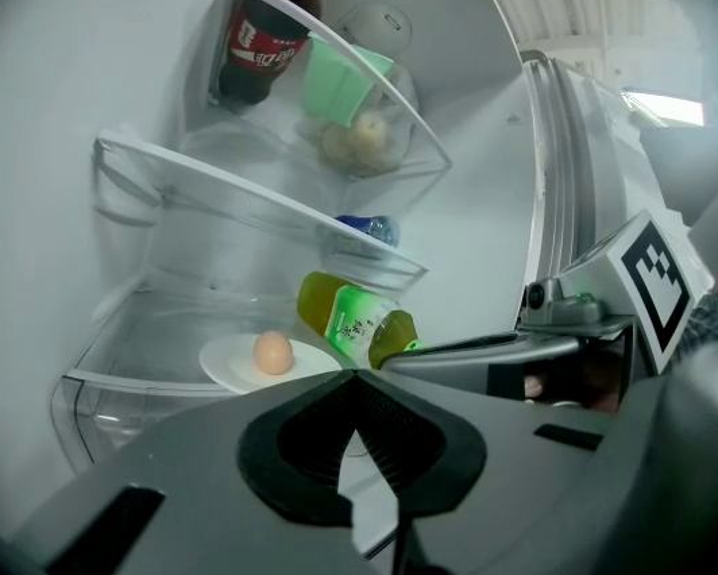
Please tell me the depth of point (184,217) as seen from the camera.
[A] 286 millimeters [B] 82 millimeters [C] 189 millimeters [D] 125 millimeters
A
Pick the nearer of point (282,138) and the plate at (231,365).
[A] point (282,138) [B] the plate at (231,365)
B
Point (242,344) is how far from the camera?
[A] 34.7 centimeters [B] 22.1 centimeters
B
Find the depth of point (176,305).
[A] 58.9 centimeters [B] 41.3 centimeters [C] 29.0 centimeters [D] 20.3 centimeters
C
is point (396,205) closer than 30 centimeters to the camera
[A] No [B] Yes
A
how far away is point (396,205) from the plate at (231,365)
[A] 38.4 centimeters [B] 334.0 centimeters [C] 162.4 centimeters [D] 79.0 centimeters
A
